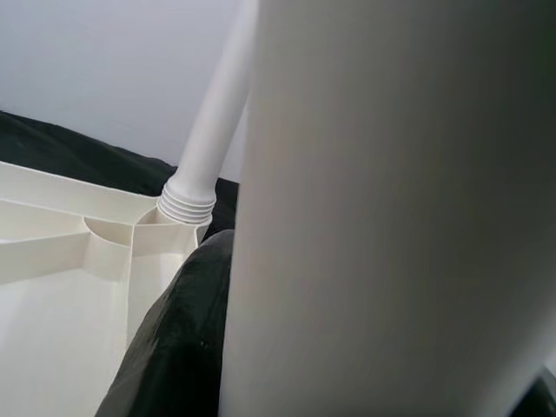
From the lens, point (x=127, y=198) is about 39 centimetres away.
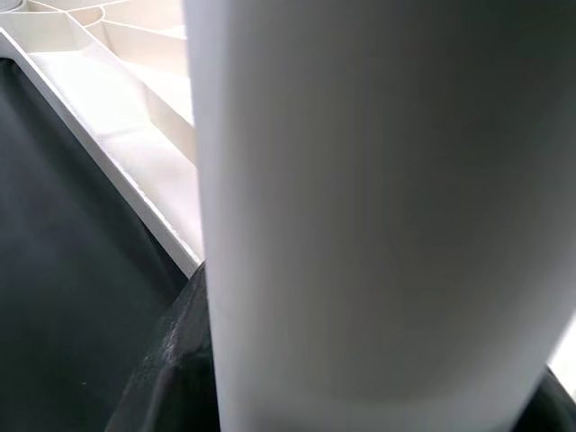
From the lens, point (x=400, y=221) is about 5 centimetres away.
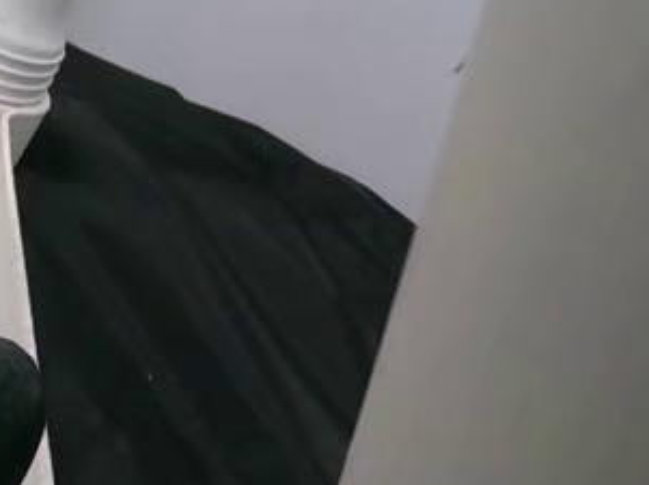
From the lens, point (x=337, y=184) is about 56 centimetres away.
